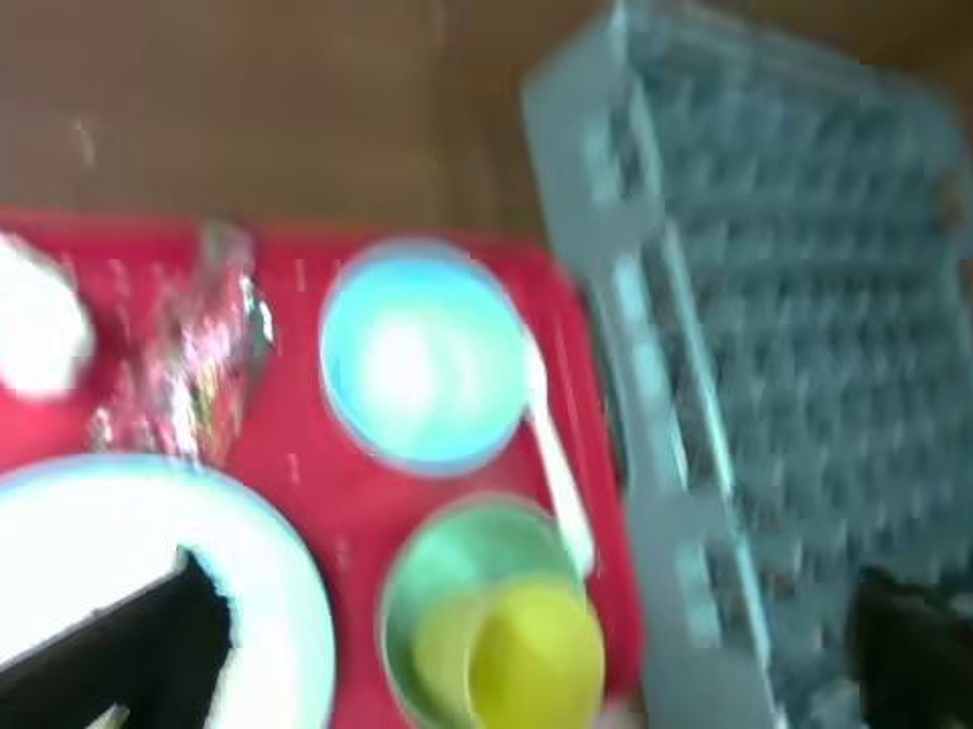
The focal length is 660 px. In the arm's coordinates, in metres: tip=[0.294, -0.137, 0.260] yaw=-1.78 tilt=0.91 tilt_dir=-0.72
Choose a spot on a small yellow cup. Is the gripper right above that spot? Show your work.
Small yellow cup: pixel (509, 667)
Going straight down, the gripper lands at: (235, 575)
Gap right in the picture: about 0.128 m
Gap up in the picture: about -0.042 m
Picture right, in the arm's axes = (cos(yaw), sin(yaw)) = (cos(-1.78), sin(-1.78)) = (-0.208, -0.978)
Picture up, in the arm's axes = (-sin(yaw), cos(yaw)) = (0.978, -0.208)
Move = gap right * picture right + gap up * picture up = 0.128 * (-0.208, -0.978) + (-0.042) * (0.978, -0.208) = (-0.068, -0.116) m
Goal = tip + move = (0.294, -0.137) + (-0.068, -0.116) = (0.226, -0.253) m
Length of the move = sqrt((-0.068)^2 + (-0.116)^2) = 0.134 m
Lined up (within 0.02 m)? 0.134 >= 0.02, so no
